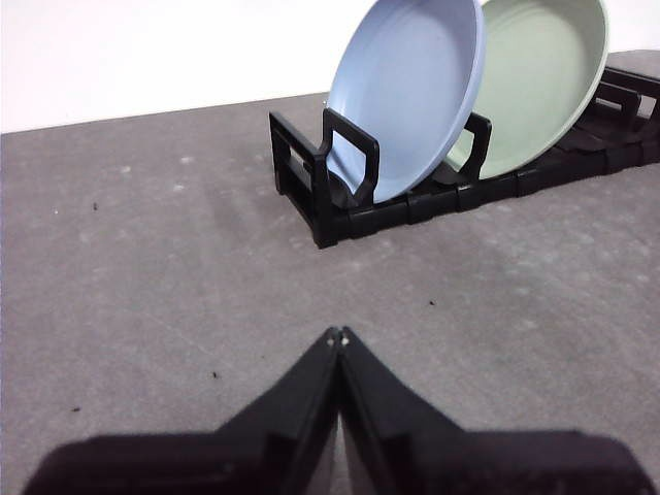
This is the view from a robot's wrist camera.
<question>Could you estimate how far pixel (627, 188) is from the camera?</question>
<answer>17.5 inches.</answer>
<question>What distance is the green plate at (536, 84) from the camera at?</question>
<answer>16.7 inches.</answer>
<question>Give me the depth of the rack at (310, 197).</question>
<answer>14.7 inches.</answer>
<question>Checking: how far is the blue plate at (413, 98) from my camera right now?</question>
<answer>15.7 inches.</answer>
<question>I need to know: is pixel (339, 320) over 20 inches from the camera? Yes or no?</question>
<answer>No.</answer>
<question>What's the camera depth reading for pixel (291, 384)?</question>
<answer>3.8 inches.</answer>
